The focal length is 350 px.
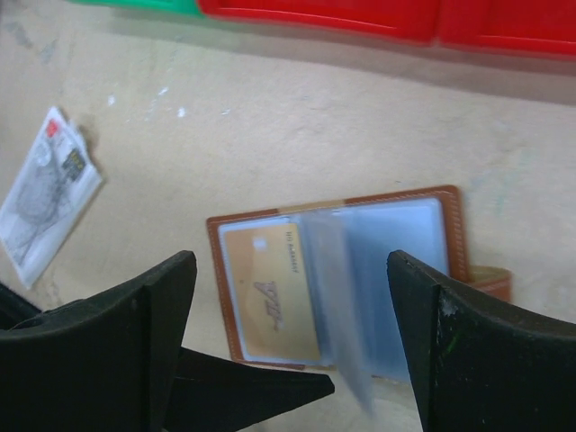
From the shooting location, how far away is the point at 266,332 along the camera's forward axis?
23.4 centimetres

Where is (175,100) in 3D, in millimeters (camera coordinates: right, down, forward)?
(-82, -83, 242)

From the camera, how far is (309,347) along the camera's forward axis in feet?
0.71

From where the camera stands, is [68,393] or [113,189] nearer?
[68,393]

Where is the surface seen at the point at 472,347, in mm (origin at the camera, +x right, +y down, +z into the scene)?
(40, 29, 79)

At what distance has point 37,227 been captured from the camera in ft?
1.09

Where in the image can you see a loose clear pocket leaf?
(337, 297)

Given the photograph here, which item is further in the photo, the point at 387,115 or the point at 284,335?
the point at 284,335

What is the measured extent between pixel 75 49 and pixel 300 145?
21.2 cm

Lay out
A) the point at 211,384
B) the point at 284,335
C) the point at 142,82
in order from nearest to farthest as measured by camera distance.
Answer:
the point at 211,384
the point at 284,335
the point at 142,82

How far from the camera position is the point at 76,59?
0.28 metres

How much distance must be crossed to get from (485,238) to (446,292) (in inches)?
3.62

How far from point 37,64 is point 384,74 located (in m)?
0.30

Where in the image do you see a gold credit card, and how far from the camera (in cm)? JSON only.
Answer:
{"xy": [268, 292], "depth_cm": 22.8}

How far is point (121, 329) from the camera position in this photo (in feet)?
0.28

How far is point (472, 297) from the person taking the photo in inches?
3.67

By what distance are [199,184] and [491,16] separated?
0.19m

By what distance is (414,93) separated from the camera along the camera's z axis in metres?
0.17

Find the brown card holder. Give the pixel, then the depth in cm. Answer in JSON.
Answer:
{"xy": [454, 234], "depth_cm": 17.6}

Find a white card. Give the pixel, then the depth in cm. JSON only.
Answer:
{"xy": [49, 193], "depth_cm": 31.3}

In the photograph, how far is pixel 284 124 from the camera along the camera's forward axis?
0.21 metres
